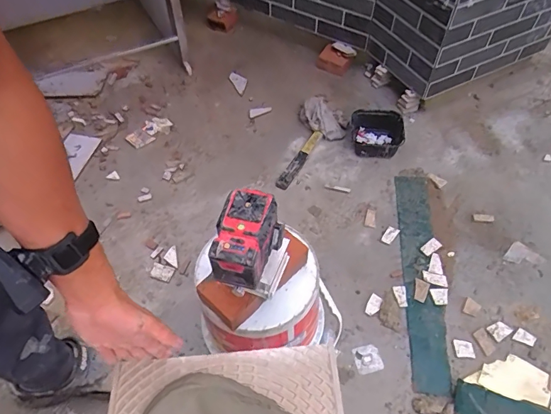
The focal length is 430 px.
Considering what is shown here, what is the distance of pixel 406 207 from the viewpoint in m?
1.374

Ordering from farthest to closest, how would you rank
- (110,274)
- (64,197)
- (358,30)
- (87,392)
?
(358,30), (87,392), (110,274), (64,197)

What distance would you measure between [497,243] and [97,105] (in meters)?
1.404

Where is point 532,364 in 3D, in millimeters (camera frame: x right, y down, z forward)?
(591, 362, 983)

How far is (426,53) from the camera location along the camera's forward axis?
1804 mm

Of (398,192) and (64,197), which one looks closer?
(64,197)

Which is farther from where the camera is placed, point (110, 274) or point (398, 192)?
point (398, 192)

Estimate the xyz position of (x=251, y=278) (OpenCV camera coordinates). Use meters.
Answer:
(-0.033, 0.099, 0.596)

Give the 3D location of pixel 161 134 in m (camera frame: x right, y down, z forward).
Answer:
(-0.394, -0.248, 1.473)

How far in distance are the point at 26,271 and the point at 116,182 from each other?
0.950 m

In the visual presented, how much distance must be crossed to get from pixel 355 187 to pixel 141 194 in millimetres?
688

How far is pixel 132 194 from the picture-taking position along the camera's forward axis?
1316 millimetres

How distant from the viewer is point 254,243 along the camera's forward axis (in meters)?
0.590

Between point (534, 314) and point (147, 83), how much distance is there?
1.457 m

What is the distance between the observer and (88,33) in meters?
1.846

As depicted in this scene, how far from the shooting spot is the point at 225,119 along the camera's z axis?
1590mm

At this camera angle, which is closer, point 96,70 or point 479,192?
point 479,192

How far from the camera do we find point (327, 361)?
0.577 metres

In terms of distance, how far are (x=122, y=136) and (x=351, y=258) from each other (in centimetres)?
88.2

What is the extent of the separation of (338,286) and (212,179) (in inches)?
20.47

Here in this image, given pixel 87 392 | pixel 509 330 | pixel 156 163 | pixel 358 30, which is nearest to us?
pixel 87 392

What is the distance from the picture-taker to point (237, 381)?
56.7 centimetres

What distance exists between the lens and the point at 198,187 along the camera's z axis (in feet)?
4.392
